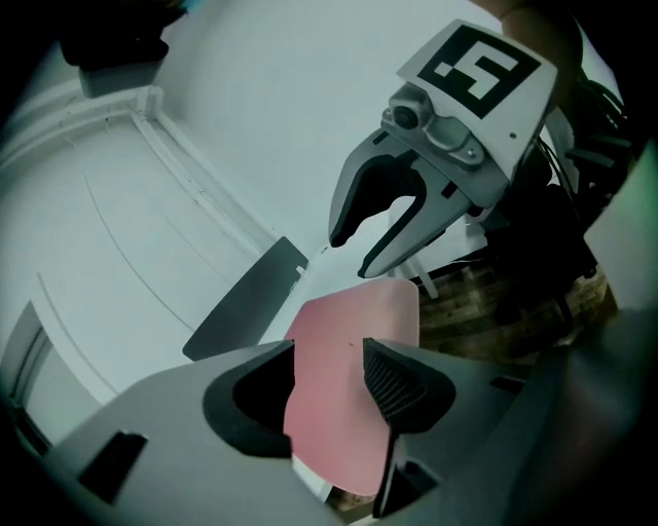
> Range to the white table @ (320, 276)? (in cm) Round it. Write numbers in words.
seventy-five centimetres
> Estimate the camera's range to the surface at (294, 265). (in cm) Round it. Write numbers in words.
ninety-five centimetres
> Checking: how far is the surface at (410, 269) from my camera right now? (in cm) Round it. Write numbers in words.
one hundred fifteen centimetres
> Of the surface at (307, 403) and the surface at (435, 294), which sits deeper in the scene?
the surface at (435, 294)
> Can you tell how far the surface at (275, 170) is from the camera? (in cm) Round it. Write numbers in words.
eighty-nine centimetres
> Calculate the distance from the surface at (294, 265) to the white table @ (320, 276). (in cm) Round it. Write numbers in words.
twenty-eight centimetres
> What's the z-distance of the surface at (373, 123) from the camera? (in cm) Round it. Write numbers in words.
sixty-three centimetres
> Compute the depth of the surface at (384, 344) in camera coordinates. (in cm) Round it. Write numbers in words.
eight centimetres
